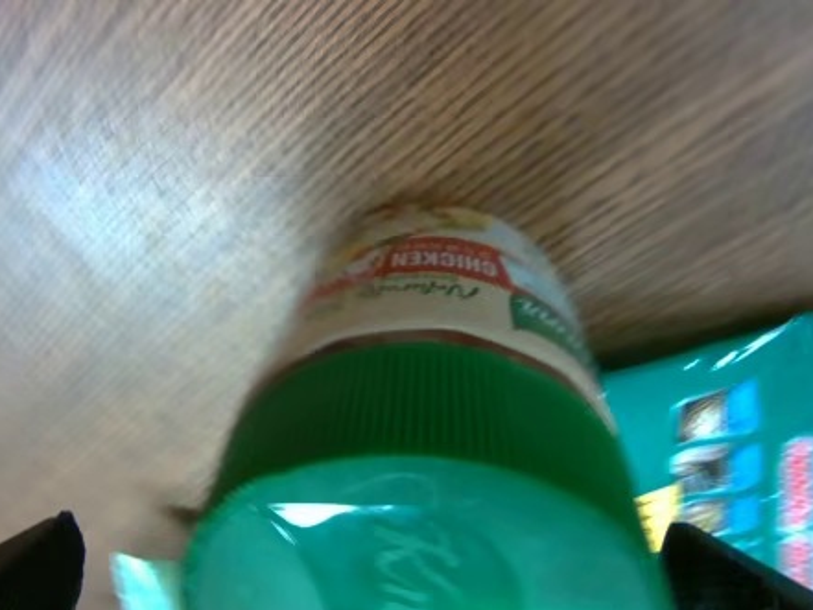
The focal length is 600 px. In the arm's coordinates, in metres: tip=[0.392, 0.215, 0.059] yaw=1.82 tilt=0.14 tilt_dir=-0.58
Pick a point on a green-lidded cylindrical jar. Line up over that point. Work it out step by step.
Green-lidded cylindrical jar: pixel (417, 535)
Going straight down, the gripper lands at: (399, 328)
Gap right in the image ≈ 0.007 m
Gap up in the image ≈ 0.024 m (measured in the arm's xy plane; from this camera angle, the point appears below the landing spot)
Image right, in the arm's axes = (cos(yaw), sin(yaw)) = (cos(1.82), sin(1.82)) = (-0.247, 0.969)
Image up, in the arm's axes = (-sin(yaw), cos(yaw)) = (-0.969, -0.247)
Move = gap right · image right + gap up · image up = 0.007 · (-0.247, 0.969) + 0.024 · (-0.969, -0.247) = (-0.025, 0.001) m
New position = tip + move = (0.392, 0.215) + (-0.025, 0.001) = (0.367, 0.216) m
Length of the move = √((-0.025)² + 0.001²) = 0.025 m
Lined up to begin with (within 0.02 m)? 0.025 ≥ 0.02, so no
